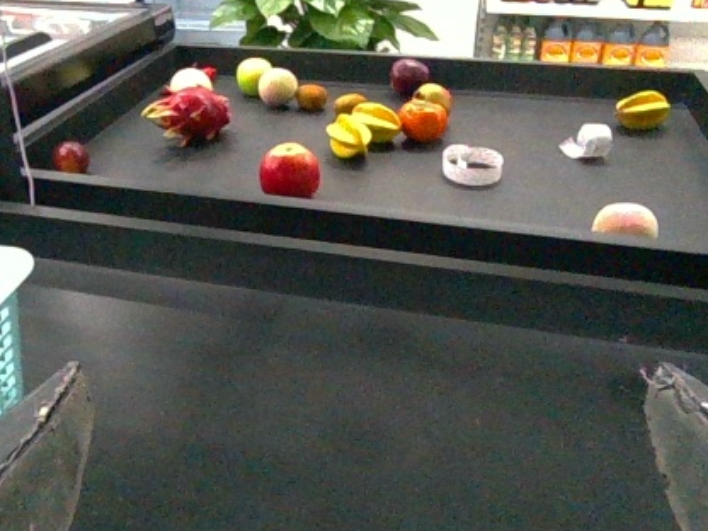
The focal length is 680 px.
Distance from camera to the surface at (x=80, y=184) minus distance to the surface at (x=521, y=407): what is it, in centimetres? Number only.
24.9

Distance from camera to the surface at (x=91, y=137) minus distance to the surface at (x=43, y=467): what is it, in centimetres? Number only.
113.0

Distance from camera to the surface at (x=657, y=109) minus distance to the surface at (x=392, y=506): what is it, in centimetres? Number only.
67.8

For this image, is the surface at (x=371, y=130) less than 58 centimeters away from the camera? Write 1 for yes and 0 for no.
0

Based on this photo, what's the distance between the surface at (x=657, y=109) and the surface at (x=43, y=467), in centimetres? Number only.
136.2

How far is the surface at (x=91, y=137) located from the surface at (x=80, y=184), in centimetres? Number only.
31.9

How much distance lies between the surface at (x=371, y=130) and the surface at (x=521, y=407), point to point, in centimetres? Number only.
65.0

